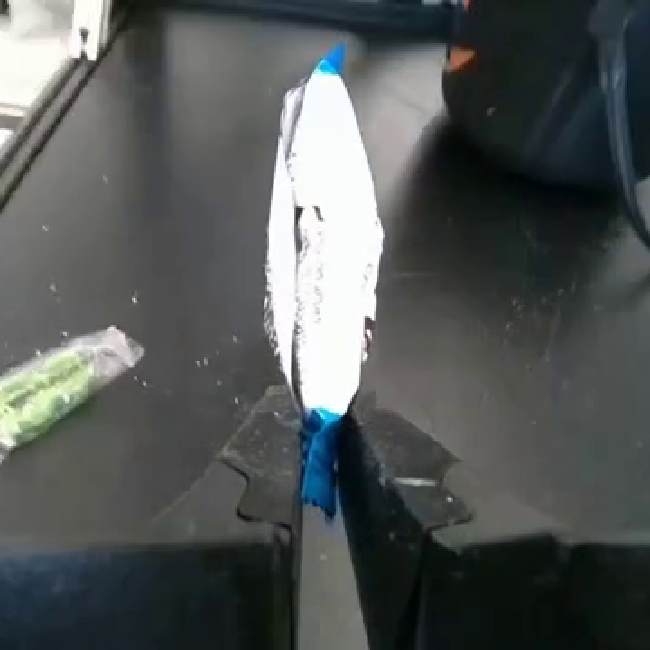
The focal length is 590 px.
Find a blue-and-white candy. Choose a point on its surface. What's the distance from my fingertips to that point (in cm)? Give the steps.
Where the fingertips would meet: pixel (319, 422), depth: about 10.9 cm
Blue-and-white candy: pixel (320, 297), depth: about 9.8 cm
Ahead = object depth - fingertip depth = 9.8 - 10.9 = -1.1 cm
Right of the fingertips: about -0.1 cm
Down from the fingertips: about -2.3 cm
Straight-line distance = sqrt(ahead^2 + right^2 + down^2) = sqrt((-1.1)^2 + (-0.1)^2 + (-2.3)^2) = 2.6 cm
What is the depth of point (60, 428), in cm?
23.7
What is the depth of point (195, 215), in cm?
32.2
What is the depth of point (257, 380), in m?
0.258
